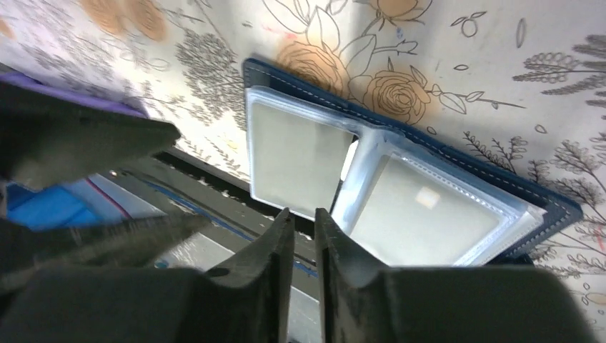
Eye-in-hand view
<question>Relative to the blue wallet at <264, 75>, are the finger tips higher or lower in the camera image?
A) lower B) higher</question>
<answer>A) lower</answer>
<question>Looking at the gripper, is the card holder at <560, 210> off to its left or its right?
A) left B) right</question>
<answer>B) right</answer>
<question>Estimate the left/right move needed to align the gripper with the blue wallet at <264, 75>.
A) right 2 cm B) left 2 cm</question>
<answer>B) left 2 cm</answer>
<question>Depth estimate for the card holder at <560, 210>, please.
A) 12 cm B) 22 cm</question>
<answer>A) 12 cm</answer>
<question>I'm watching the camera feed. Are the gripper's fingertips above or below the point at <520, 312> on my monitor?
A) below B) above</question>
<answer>B) above</answer>
